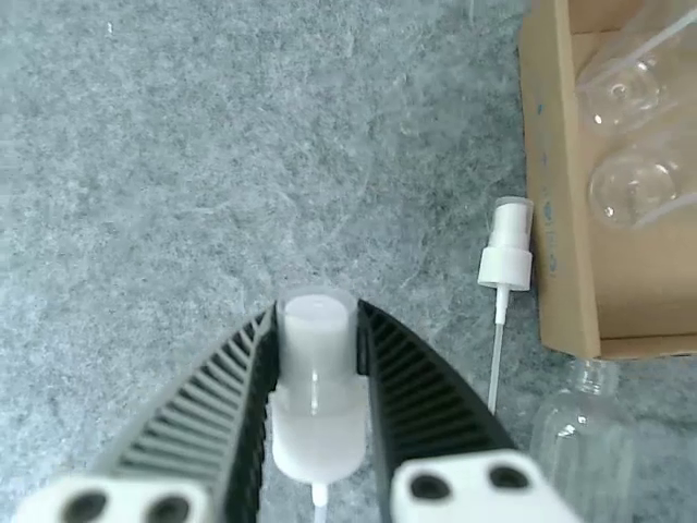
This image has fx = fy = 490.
The actual distance between the cardboard box @ column 554, row 207 and the spot at column 102, row 380 is close to 23.0 cm.
The distance from the camera to the cardboard box @ column 554, row 207 is 20.8 cm.
Measured point to point, the spot at column 198, row 441 and the spot at column 571, row 376 are 19.2 cm apart.
Measured point to point, the spot at column 403, row 94 and the spot at column 92, row 421 are 22.6 cm apart.
In the comparison between the spot at column 198, row 441 and the spot at column 102, row 380, the closer to the camera is the spot at column 198, row 441.
Seen from the camera, the spot at column 475, row 168 lies at a depth of 23.7 cm.
The spot at column 475, row 168 and the spot at column 528, row 142 are 2.7 cm apart.
